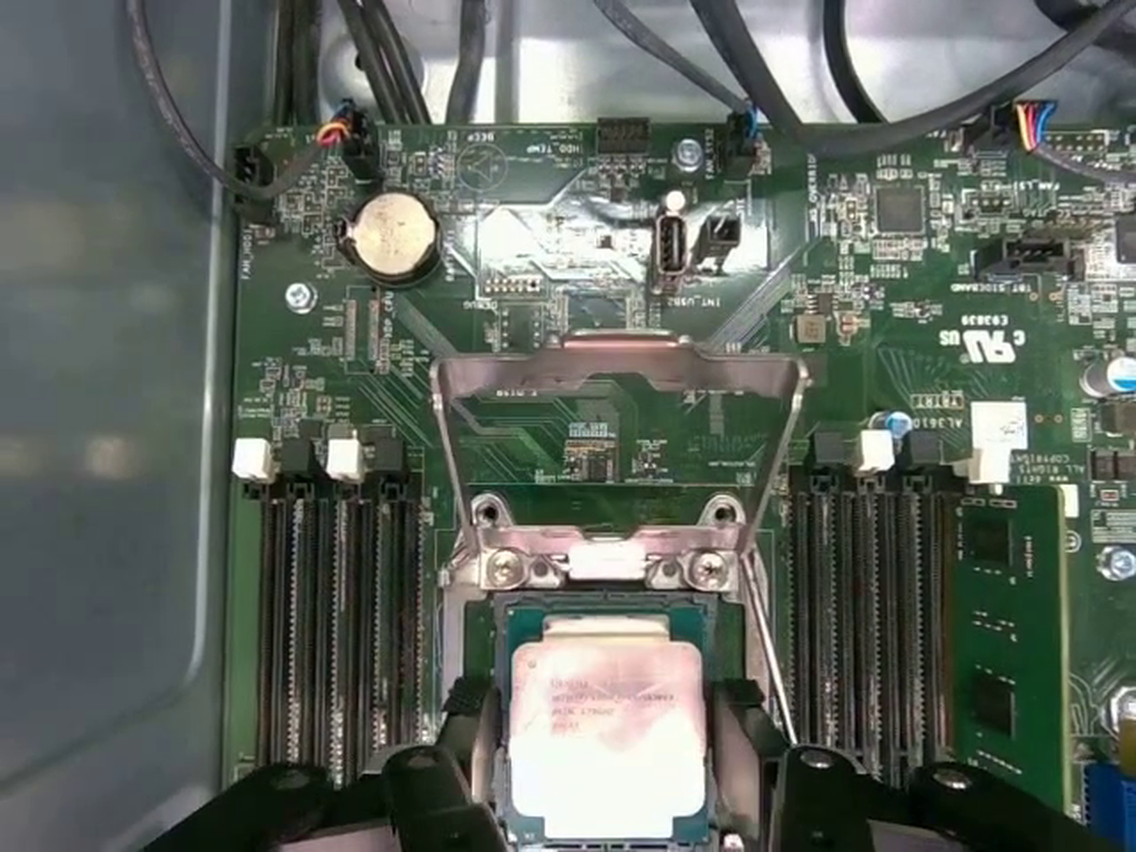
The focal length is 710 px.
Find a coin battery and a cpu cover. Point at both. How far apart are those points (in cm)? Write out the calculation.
Coin battery: pixel (393, 238), depth ≈ 16.5 cm
Cpu cover: pixel (613, 366), depth ≈ 16.7 cm
Difference across the image ≈ 6.0 cm
Depth difference = 16.7 - 16.5 = 0.2 cm
Distance = √(difference across the image² + depth difference²) = √(6.0² + 0.2²) = 6.0 cm
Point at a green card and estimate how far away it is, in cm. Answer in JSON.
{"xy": [1001, 657], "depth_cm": 14.3}
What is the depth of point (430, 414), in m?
0.169
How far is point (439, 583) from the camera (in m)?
0.164
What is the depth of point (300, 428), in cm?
16.8
